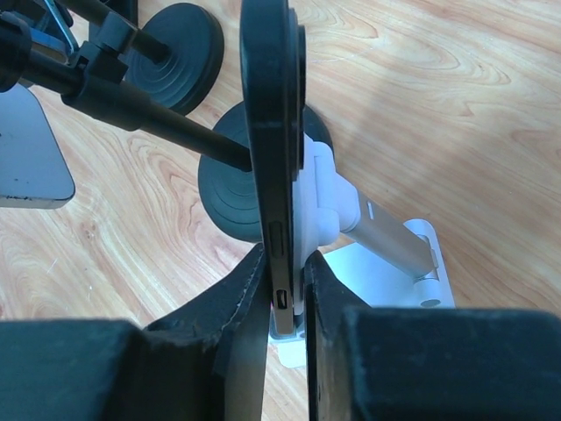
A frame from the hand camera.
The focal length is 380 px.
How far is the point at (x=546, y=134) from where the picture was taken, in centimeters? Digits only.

19.7

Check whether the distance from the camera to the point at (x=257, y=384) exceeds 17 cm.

no

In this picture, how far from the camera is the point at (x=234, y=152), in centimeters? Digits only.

24.8

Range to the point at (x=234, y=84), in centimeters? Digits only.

32.1

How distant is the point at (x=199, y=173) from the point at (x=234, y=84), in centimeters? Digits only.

8.3

